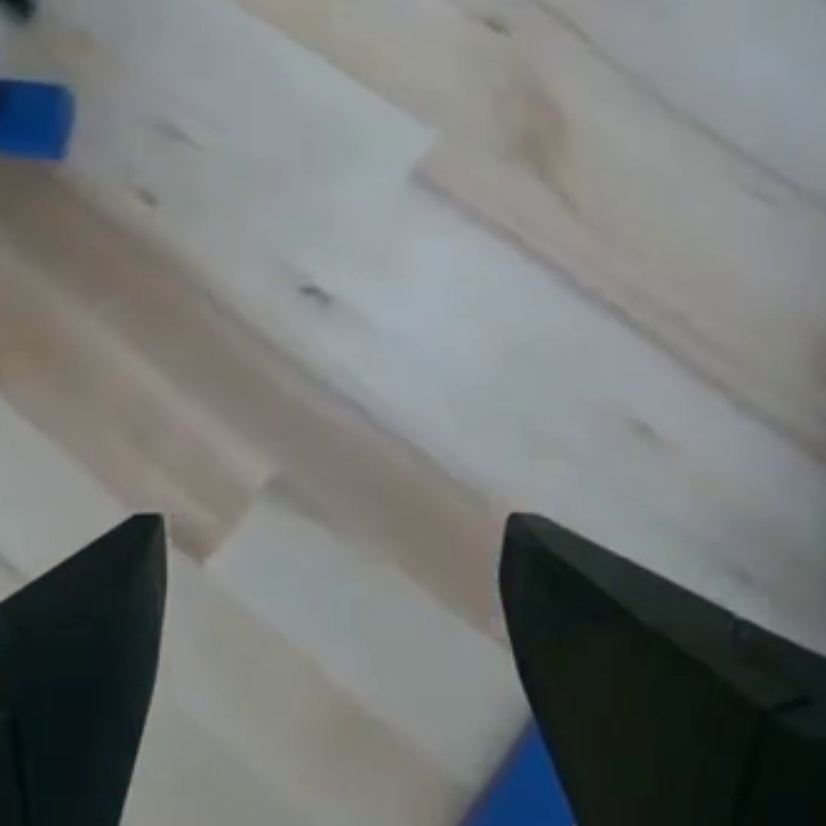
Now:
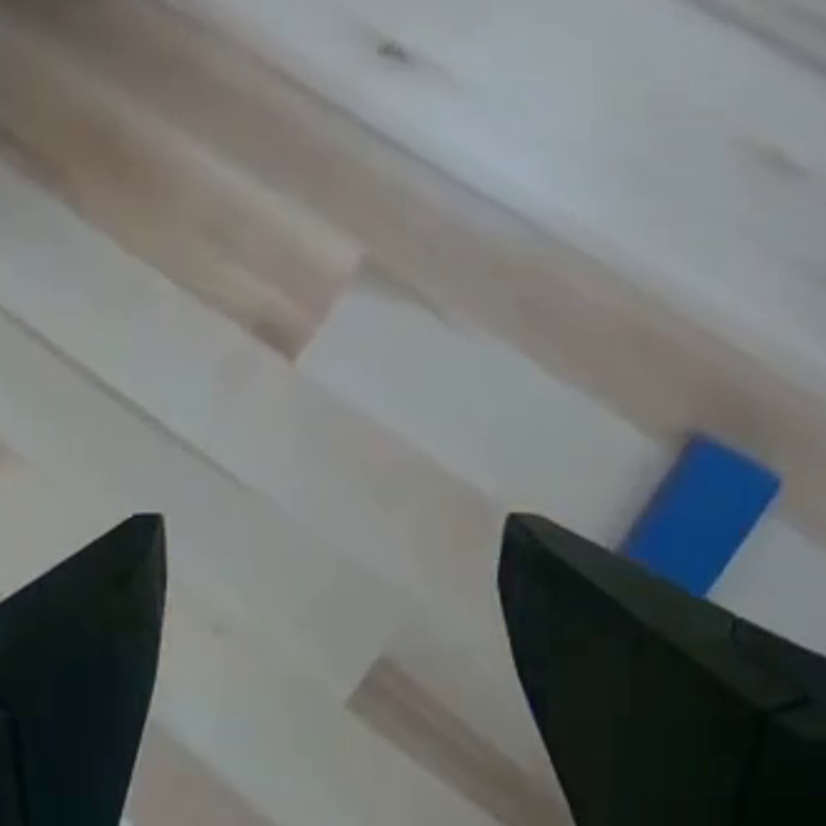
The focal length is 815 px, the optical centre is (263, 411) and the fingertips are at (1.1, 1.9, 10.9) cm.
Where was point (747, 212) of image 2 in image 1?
[619, 473]
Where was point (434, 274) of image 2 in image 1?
[339, 497]
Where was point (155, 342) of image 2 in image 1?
[68, 531]
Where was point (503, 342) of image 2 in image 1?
[400, 568]
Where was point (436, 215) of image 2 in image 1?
[344, 443]
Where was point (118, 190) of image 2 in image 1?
[47, 383]
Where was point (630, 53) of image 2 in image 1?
[521, 322]
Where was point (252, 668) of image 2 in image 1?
out of view
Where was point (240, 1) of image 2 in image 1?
[179, 230]
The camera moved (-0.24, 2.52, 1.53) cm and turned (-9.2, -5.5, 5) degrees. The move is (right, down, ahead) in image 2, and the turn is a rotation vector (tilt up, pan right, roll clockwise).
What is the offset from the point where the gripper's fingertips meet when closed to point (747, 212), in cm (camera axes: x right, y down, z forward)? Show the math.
In image 1: (619, 473)
Lens distortion: small
Without the rotation = (619, 473) rotated by (9.2, 5.5, -5) degrees = (717, 305)
Parallax in y = 305 - 212 = 93 px
Pixels from centre = 305 - 411 = -106 px
Depth = (focal length * move down - pixels from centre * move ahead) / parallax = (815 * 2.52 - (-106) * 1.53) / 93 = (2053.8 - (-162.18)) / 93 = 2215.98 / 93 = 23.8 cm
Right of the camera ≈ 14.3 cm
Down from the camera ≈ -5.9 cm
From the fingertips = (right, down, depth) - fingertips = (14.3, -5.9, 23.8) - (1.1, 1.9, 10.9) = (13.2, -7.8, 12.9) cm
Between the fingers? no
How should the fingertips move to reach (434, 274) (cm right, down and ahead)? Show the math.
In image 1: (339, 497)
Lens distortion: small
Without the rotation = (339, 497) rotated by (9.2, 5.5, -5) degrees = (420, 356)
Parallax in y = 356 - 274 = 82 px
Pixels from centre = 356 - 411 = -55 px
Depth = (focal length * move down - pixels from centre * move ahead) / parallax = (815 * 2.52 - (-55) * 1.53) / 82 = (2053.8 - (-84.15)) / 82 = 2137.95 / 82 = 26.1 cm
Right of the camera = (x - centre x) * depth / focal length = (434 - 263) * 26.1 / 815 = 5.5 cm
Down from the camera = (y - centre y) * depth / focal length = (274 - 411) * 26.1 / 815 = -4.4 cm
From the fingertips = (right, down, depth) - fingertips = (5.5, -4.4, 26.1) - (1.1, 1.9, 10.9) = (4.4, -6.3, 15.2) cm
Between the fingers? no
